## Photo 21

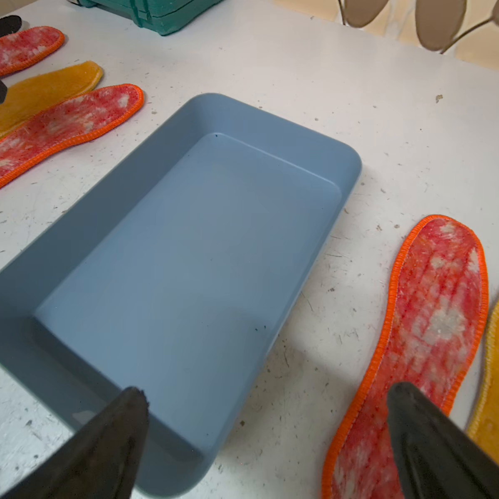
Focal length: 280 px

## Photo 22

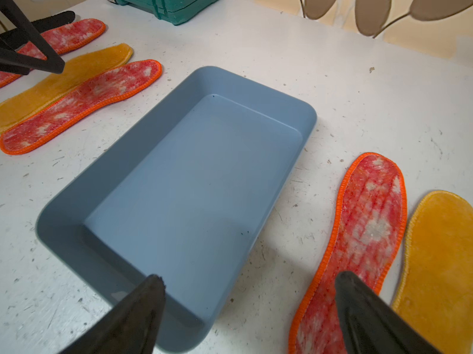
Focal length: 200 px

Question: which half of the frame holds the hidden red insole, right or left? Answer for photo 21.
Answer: right

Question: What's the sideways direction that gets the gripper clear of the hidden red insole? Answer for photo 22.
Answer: left

